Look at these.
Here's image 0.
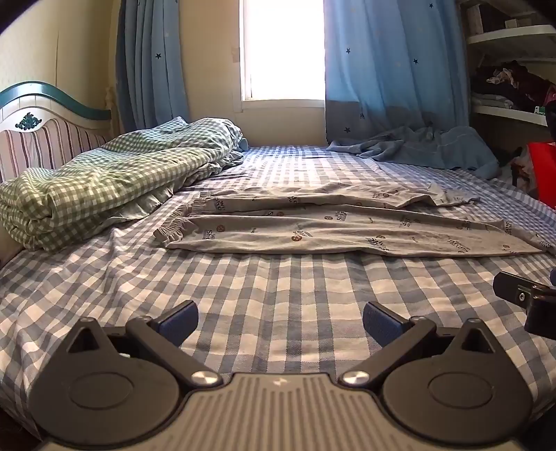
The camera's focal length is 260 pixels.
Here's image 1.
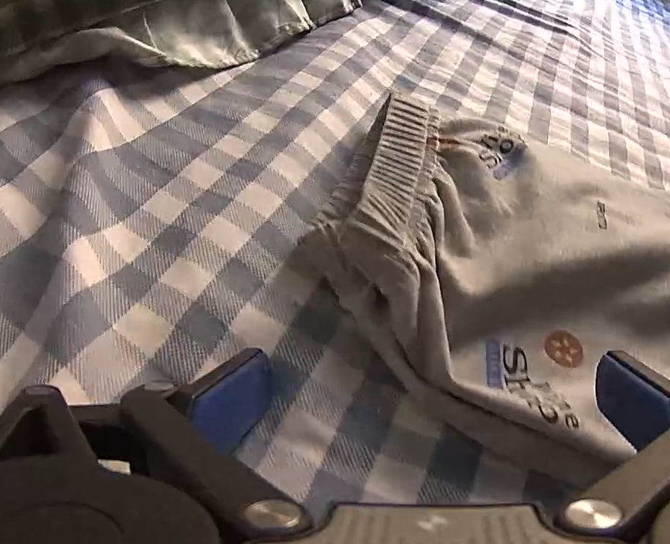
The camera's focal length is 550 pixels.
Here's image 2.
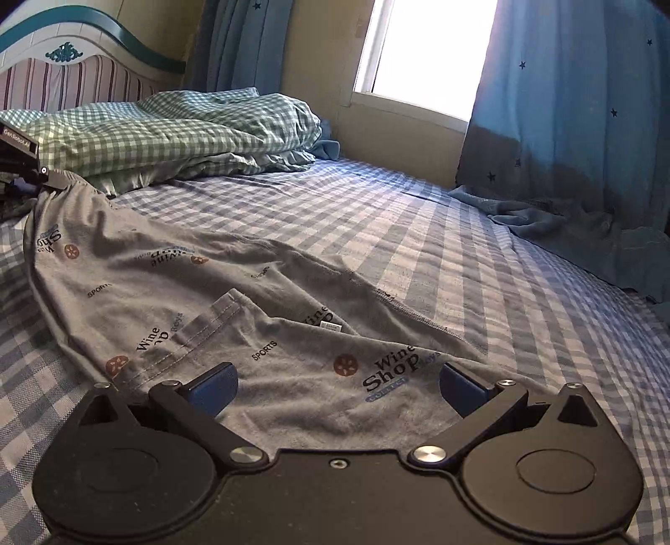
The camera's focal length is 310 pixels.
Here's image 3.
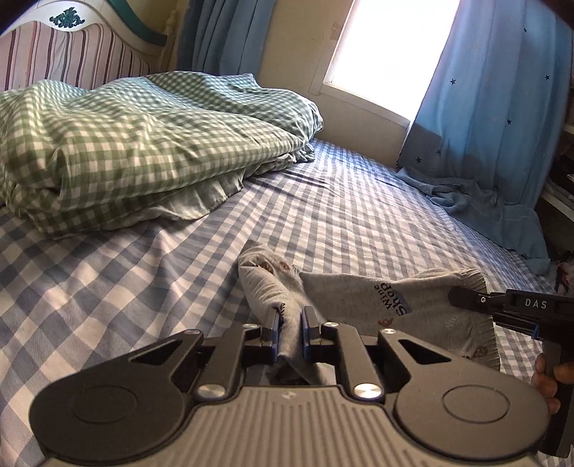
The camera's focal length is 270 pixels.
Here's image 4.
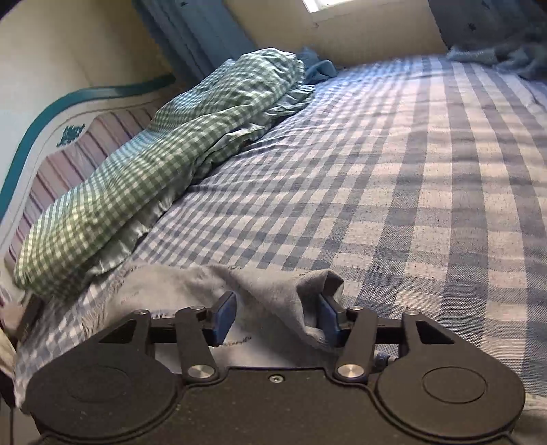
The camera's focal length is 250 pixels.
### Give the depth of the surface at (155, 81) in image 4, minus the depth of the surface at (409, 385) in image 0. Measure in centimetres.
110 cm

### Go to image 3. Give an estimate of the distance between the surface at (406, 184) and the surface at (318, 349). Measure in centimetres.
around 116 cm

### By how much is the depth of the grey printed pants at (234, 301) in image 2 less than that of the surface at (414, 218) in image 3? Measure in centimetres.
54 cm

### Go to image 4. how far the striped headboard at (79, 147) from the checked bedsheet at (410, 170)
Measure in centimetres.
around 126 cm

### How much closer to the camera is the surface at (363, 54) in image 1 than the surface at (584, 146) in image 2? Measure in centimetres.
52 cm

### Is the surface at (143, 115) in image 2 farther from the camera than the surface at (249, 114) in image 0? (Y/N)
N

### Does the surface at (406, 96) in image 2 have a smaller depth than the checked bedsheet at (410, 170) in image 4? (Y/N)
N

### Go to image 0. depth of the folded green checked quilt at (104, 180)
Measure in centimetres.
around 49 cm

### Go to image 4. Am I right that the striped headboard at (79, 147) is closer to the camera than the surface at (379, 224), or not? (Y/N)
N

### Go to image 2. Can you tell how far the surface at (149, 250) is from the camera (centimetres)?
around 26 cm

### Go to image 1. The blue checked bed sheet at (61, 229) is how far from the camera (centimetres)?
around 18 cm

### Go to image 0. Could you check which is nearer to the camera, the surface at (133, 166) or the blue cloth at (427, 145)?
the surface at (133, 166)

